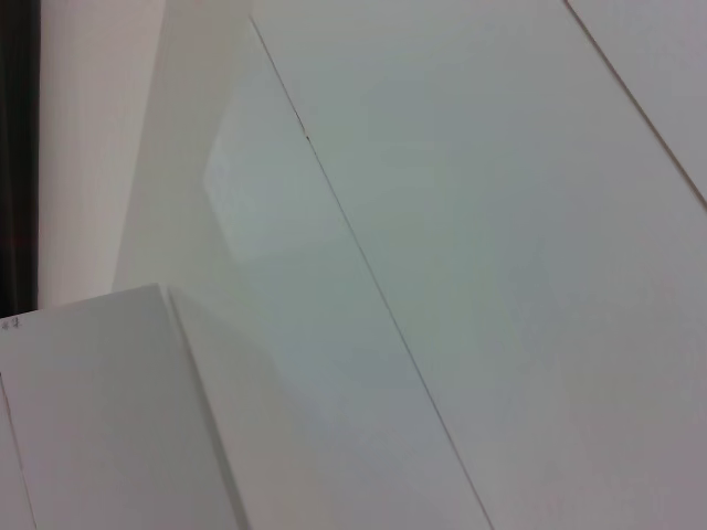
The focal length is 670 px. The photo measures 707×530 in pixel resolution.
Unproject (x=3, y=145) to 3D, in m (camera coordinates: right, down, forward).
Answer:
(-1.288, -0.441, 2.436)

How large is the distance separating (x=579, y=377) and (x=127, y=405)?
1.075 m

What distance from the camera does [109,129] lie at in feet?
5.026

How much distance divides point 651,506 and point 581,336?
133 millimetres

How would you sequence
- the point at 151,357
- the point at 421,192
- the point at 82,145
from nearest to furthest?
the point at 421,192 < the point at 151,357 < the point at 82,145

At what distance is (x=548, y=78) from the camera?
0.508 metres

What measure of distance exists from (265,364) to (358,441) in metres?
0.263

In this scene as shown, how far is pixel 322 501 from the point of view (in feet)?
3.214

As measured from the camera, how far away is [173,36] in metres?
1.101

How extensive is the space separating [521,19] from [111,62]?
44.69 inches

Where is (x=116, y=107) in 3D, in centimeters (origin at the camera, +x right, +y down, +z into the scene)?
(-52.7, -34.5, 145.5)

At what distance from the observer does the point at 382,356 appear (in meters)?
0.767

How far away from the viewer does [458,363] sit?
0.654 m

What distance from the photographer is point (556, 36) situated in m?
0.496

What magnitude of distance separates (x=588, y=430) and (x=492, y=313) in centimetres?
12.6

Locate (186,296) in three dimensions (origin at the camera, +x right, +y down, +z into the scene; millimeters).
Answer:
(-349, 58, 1339)

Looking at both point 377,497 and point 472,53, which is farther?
point 377,497

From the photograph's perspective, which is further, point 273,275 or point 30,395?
point 30,395

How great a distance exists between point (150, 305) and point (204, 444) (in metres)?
0.332

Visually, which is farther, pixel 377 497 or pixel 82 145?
pixel 82 145

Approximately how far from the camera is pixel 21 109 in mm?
2283

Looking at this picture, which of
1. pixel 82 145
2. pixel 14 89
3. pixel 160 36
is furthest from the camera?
pixel 14 89

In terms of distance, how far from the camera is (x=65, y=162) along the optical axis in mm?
2000
